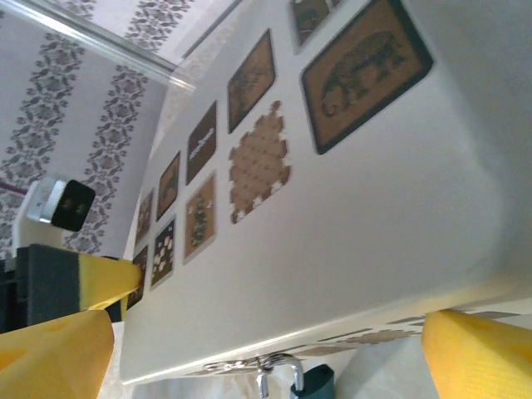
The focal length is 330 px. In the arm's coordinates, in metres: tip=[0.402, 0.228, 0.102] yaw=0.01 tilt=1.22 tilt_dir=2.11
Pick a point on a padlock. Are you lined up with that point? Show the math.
Padlock: pixel (314, 384)
Where the gripper would land, going straight down: (284, 328)
Offset right in the picture ~ -0.062 m (as if seen from straight overhead; perspective puts the point's pixel right of the landing spot)
Offset up in the picture ~ -0.016 m
Picture right, in the arm's axes = (cos(yaw), sin(yaw)) = (cos(0.01), sin(0.01)) = (1.000, 0.010)
Picture up, in the arm's axes = (-sin(yaw), cos(yaw)) = (-0.010, 1.000)
Move = offset right * picture right + offset up * picture up = -0.062 * (1.000, 0.010) + (-0.016) * (-0.010, 1.000) = (-0.062, -0.017) m
Goal = tip + move = (0.402, 0.228) + (-0.062, -0.017) = (0.340, 0.211) m
Distance to move = sqrt((-0.062)**2 + (-0.017)**2) = 0.064 m
Lined up (within 0.02 m)? 0.064 >= 0.02, so no
